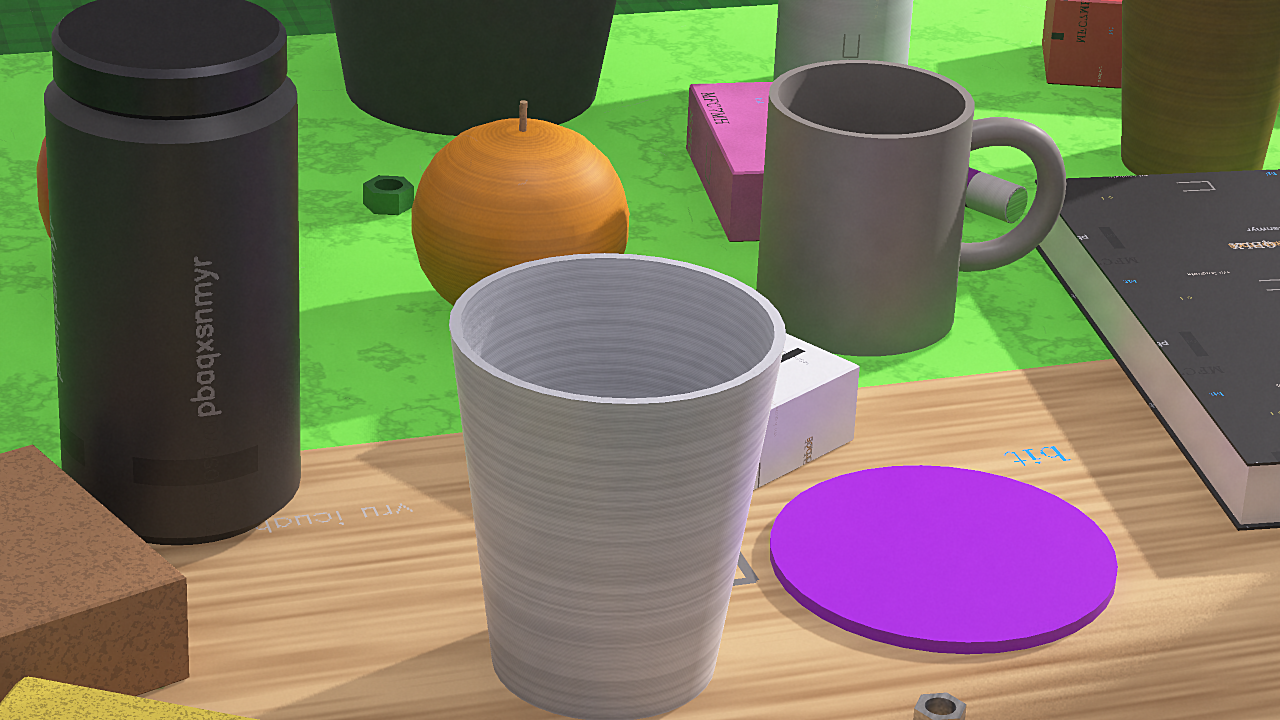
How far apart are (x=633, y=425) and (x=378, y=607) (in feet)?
0.450

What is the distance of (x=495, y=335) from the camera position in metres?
0.862

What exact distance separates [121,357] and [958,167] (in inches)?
11.80

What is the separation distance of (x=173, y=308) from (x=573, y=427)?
0.479ft

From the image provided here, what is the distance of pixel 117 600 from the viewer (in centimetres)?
83.9

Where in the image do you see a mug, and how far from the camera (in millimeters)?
[882, 203], 1034 millimeters

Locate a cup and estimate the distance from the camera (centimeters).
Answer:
(611, 478), 81.0 centimeters

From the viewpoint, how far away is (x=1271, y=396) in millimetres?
993

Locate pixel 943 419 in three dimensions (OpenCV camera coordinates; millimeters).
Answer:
(98, 19, 1020)

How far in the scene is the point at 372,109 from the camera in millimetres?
1224

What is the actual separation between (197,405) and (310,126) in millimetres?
328

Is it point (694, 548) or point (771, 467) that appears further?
point (771, 467)

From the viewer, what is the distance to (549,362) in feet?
2.882

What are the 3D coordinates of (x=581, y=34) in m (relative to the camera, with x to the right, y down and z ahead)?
(-0.022, -0.125, 1.208)

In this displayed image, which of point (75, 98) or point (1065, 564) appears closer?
point (75, 98)

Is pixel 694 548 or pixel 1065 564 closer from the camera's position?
pixel 694 548

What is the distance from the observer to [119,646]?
2.776ft

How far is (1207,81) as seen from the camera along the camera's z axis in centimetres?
116.9

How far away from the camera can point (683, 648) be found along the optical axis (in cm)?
85.1
